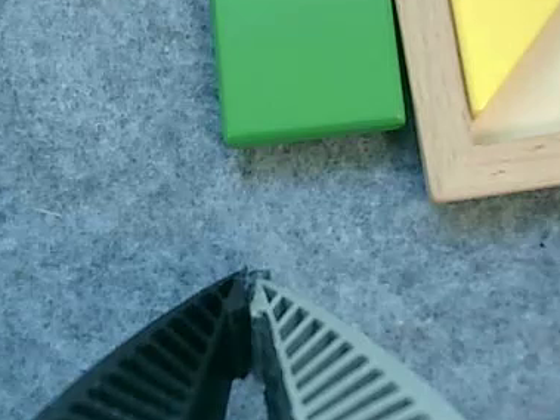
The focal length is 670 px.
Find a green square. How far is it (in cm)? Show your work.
Position in the image: (308, 48)
Endpoints: (214, 58), (394, 36)
Apparent size = √((394 - 214)² + (58 - 36)²) = 181 px
Physical size ≈ 3.4 cm
Distance from the camera = focal length · physical size / apparent size = 670 · 3.4 / 181 = 12.6 cm
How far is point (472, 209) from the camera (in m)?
0.13
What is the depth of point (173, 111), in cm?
13.6
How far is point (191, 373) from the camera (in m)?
0.10
